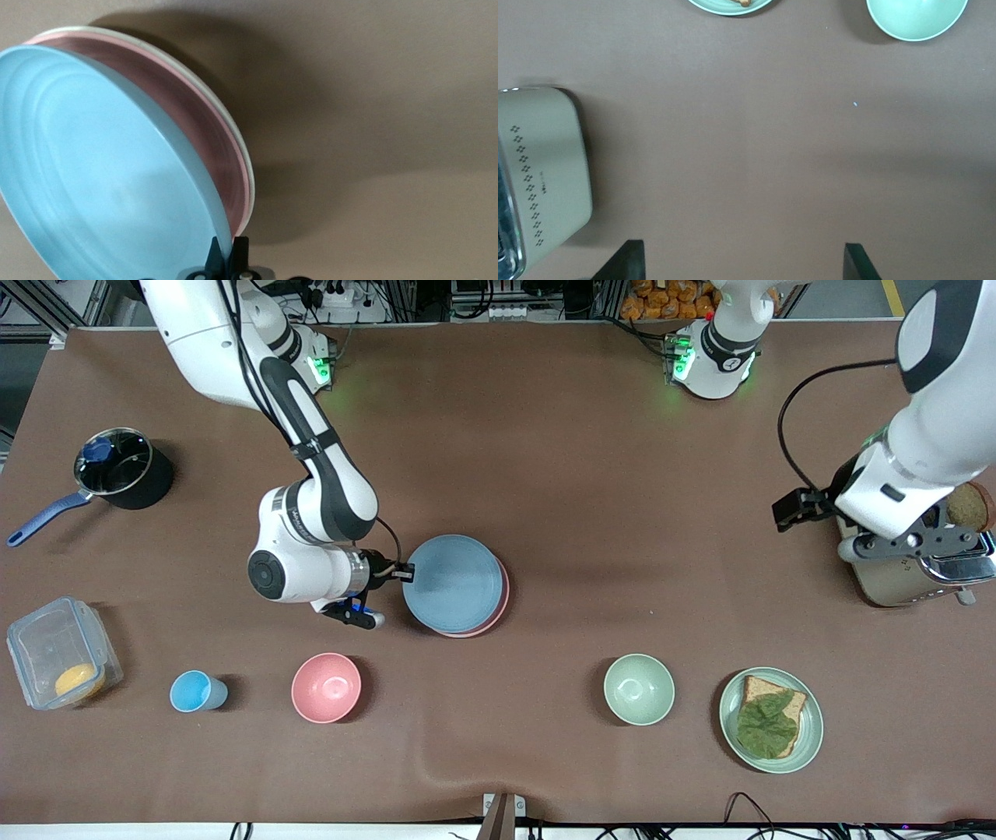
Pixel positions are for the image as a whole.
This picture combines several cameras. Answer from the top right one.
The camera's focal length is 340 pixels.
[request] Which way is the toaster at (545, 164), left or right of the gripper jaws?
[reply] left
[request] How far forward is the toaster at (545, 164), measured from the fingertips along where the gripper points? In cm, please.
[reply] 30.4
